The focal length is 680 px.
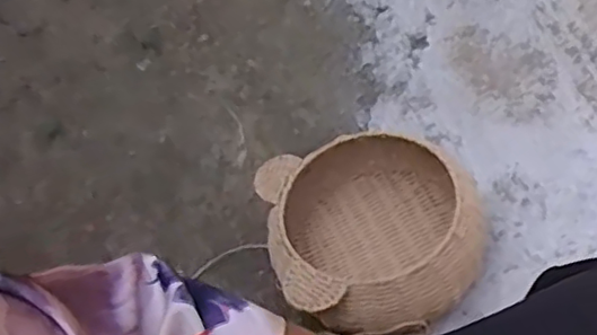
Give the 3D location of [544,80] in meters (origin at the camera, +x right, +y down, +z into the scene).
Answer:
(0.446, -0.158, 1.218)

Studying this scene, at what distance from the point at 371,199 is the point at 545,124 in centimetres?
34.2

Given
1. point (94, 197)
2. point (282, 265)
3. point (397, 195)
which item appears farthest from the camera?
point (94, 197)

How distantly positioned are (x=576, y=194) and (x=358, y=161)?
0.345 meters

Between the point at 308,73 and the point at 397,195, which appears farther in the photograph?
the point at 308,73

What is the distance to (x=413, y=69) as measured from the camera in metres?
1.287

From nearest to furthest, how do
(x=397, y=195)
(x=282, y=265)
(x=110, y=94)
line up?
(x=282, y=265) → (x=397, y=195) → (x=110, y=94)

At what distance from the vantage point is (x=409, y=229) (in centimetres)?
102.9

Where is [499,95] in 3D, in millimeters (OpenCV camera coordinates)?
(361, -130, 1210)

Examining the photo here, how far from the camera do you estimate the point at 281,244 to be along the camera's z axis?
0.938 m

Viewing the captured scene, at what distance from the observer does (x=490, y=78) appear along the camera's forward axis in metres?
1.239

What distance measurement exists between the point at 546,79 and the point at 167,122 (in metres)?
0.698

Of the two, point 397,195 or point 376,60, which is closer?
point 397,195

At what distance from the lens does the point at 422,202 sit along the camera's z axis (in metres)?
1.049

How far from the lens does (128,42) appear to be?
55.12 inches

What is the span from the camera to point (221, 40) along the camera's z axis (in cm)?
146.4

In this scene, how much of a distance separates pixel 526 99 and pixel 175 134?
636mm

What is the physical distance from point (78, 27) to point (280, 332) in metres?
1.175

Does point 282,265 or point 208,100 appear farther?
point 208,100

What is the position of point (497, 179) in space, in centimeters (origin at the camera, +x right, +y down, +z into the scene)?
(32.2, 2.0, 109.1)

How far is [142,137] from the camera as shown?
1249 mm

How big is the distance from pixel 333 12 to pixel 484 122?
1.365 feet

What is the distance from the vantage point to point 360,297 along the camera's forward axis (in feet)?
2.815
